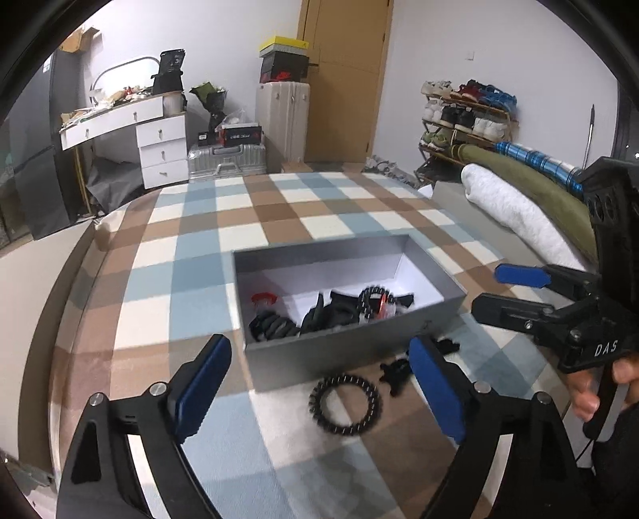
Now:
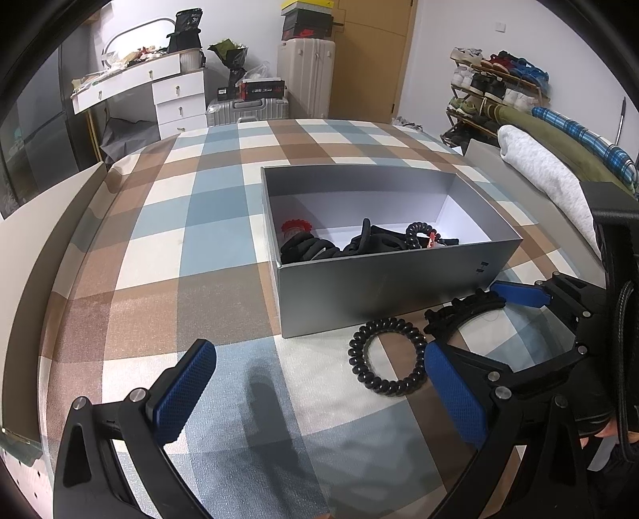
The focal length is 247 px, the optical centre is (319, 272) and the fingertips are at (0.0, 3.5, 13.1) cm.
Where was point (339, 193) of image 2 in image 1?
[302, 265]
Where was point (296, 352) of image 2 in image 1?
[267, 404]
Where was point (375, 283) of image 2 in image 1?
[329, 350]
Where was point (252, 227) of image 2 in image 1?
[228, 295]
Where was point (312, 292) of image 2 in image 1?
[275, 363]
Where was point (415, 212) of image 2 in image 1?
[372, 271]
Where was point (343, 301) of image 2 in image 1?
[302, 365]
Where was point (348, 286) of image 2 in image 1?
[305, 356]
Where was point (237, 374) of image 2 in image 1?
[218, 423]
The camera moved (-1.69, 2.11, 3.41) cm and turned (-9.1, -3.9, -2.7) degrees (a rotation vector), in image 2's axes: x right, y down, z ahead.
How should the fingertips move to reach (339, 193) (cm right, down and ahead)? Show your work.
Same point in image 1: (302, 265)
Lens distortion: too large to triangulate
Depth ≈ 18.8 cm
Right of the camera ≈ 1.6 cm
Down from the camera ≈ -6.3 cm
From the fingertips = (right, down, depth) - fingertips = (1.6, -6.3, 18.8) - (0.0, 3.5, 13.1) = (1.6, -9.8, 5.7) cm
Between the fingers? no
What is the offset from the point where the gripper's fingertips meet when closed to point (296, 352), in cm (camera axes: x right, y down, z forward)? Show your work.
Same point in image 1: (267, 404)
Lens distortion: too large to triangulate
Depth ≈ 14.0 cm
Right of the camera ≈ -1.3 cm
Down from the camera ≈ 4.7 cm
From the fingertips = (right, down, depth) - fingertips = (-1.3, 4.7, 14.0) - (0.0, 3.5, 13.1) = (-1.3, 1.2, 0.9) cm
Between the fingers? maybe
